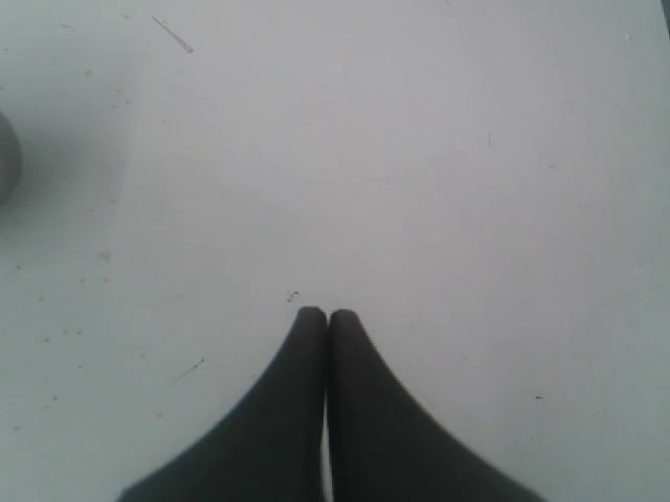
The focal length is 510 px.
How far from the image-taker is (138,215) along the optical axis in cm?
31.5

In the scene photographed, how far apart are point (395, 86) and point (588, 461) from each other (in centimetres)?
26.0

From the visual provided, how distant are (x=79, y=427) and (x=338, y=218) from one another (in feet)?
0.596

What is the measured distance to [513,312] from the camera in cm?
30.7

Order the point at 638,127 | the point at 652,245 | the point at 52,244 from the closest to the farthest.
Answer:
the point at 52,244 → the point at 652,245 → the point at 638,127

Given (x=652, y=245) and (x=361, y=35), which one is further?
(x=361, y=35)

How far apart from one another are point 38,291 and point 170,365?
87mm

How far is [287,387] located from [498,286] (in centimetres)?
25.2

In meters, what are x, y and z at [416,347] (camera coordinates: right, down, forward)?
(0.047, 0.067, 0.295)

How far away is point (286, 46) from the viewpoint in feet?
1.227

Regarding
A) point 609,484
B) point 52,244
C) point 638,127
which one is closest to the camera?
point 609,484

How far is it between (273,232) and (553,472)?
0.203 meters

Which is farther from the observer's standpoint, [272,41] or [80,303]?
[272,41]

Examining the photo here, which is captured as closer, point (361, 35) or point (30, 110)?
point (30, 110)

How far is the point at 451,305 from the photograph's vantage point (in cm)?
30.6

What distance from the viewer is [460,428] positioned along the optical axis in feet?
0.919

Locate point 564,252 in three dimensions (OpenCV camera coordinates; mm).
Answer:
(144, 13, 324)

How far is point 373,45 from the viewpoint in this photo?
0.379 m

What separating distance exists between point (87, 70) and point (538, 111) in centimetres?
31.3

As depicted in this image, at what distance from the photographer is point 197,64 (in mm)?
363

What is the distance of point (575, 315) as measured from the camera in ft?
1.012

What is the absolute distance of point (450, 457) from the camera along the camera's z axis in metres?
0.069

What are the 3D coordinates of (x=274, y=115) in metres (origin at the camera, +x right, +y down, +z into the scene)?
(-0.040, -0.078, 0.350)
